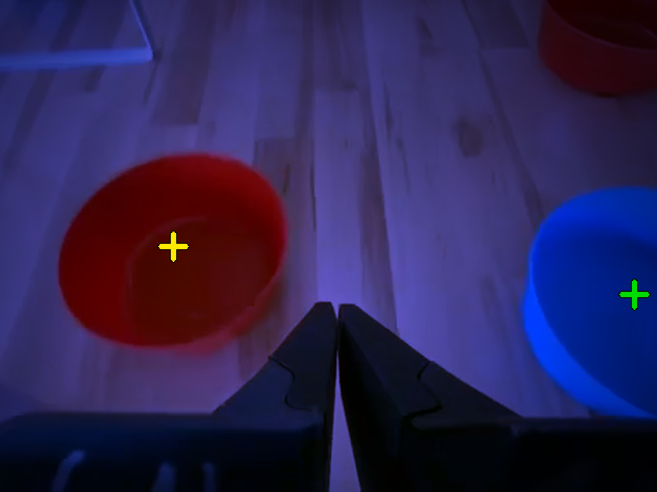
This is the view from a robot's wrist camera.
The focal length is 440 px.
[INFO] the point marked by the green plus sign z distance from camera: 24 cm
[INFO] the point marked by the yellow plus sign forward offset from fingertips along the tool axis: 17 cm
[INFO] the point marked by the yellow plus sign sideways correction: Left: 9 cm
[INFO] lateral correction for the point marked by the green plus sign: Right
